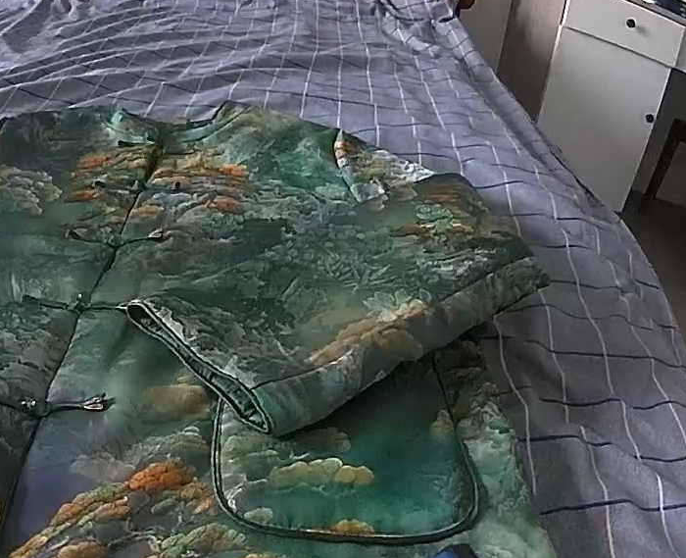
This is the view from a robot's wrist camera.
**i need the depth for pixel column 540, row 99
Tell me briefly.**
Somewhere near 177.5cm.

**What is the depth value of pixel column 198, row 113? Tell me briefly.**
75.1cm from the camera.

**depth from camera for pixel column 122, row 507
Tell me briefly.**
Roughly 25.4cm from the viewpoint.

